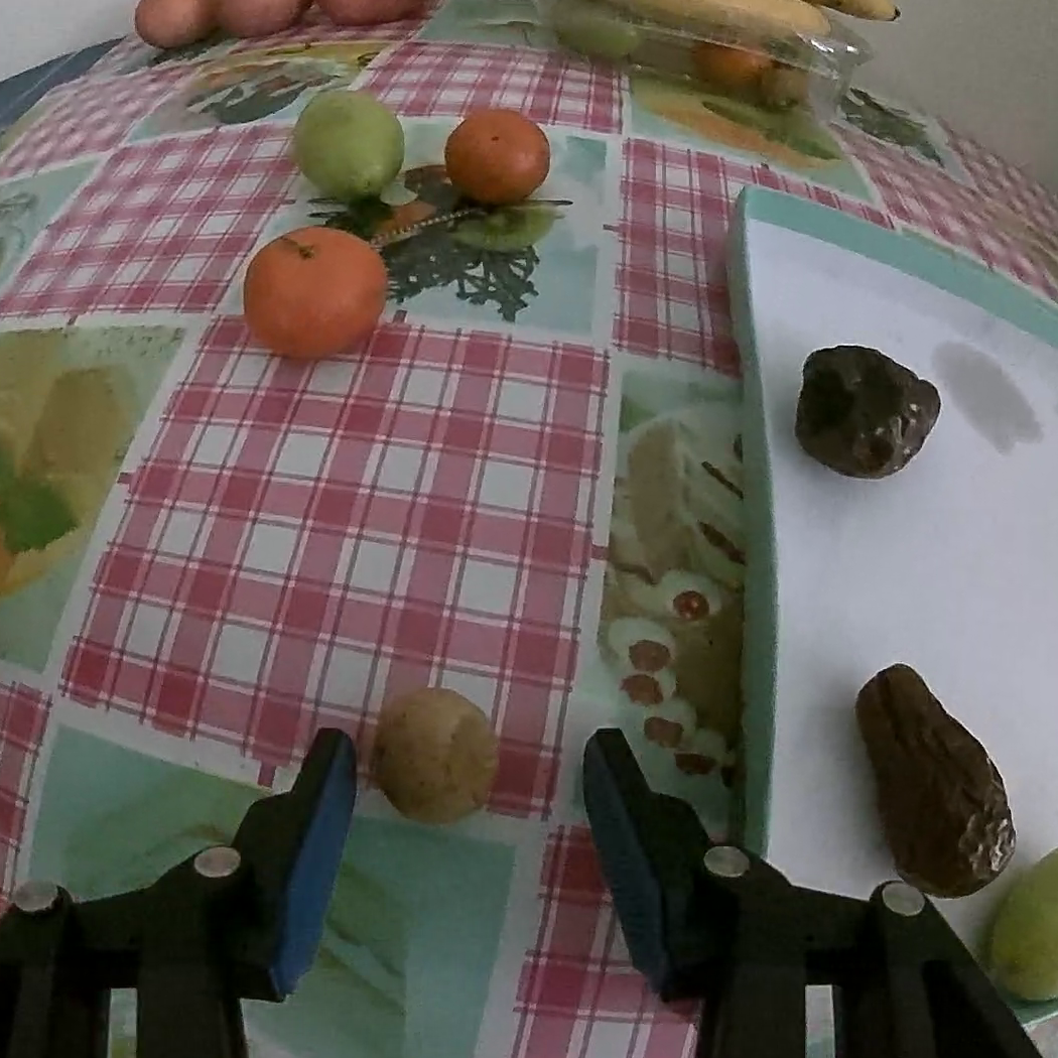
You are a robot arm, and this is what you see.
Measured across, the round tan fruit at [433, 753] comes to 2.3 centimeters.
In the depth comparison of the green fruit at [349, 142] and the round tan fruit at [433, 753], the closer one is the round tan fruit.
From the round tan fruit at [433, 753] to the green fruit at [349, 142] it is 19.0 centimeters.
